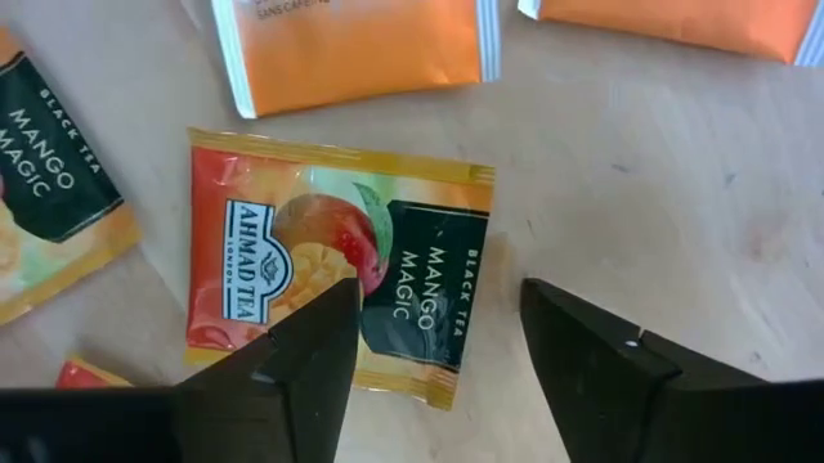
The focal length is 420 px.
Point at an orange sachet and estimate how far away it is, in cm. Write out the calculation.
Position in the image: (316, 52)
Endpoints: (224, 59), (498, 59)
Size in the image = 498 - 224 = 274 px
Actual size ≈ 6.5 cm
Distance from the camera = focal length × actual size / size in the image = 420 × 6.5 / 274 = 10.0 cm
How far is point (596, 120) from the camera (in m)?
0.100
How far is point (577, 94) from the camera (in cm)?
9.9
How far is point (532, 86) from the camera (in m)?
0.099
